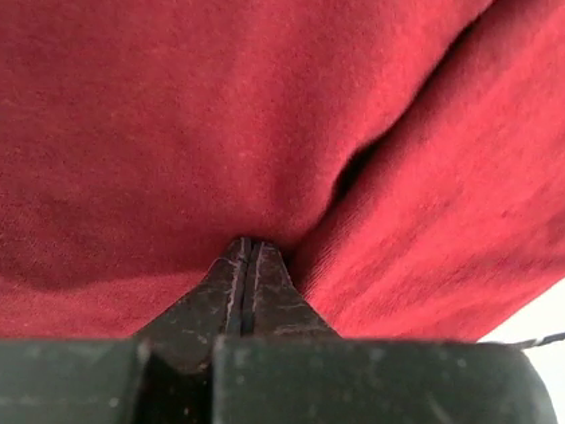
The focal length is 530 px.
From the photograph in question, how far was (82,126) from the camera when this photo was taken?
4.28 inches

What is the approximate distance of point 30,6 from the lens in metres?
0.091

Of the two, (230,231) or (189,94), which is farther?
(230,231)

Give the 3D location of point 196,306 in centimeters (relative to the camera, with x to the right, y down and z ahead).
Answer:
(-1.6, 1.7, 9.6)

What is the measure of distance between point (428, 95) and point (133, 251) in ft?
0.285

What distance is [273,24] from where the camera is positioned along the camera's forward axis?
0.342 feet

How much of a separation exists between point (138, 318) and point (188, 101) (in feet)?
0.255

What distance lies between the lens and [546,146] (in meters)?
0.167

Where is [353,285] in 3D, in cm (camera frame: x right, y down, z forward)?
(2.5, 2.6, 18.6)

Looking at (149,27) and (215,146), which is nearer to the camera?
(149,27)

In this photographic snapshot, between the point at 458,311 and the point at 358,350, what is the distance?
8.18 inches

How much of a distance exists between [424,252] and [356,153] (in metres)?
0.068

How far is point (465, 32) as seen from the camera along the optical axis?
5.08 inches

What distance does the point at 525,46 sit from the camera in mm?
130

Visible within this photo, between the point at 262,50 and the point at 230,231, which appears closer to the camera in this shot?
the point at 262,50

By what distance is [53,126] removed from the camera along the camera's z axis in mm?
107

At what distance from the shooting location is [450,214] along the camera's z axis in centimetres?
17.6
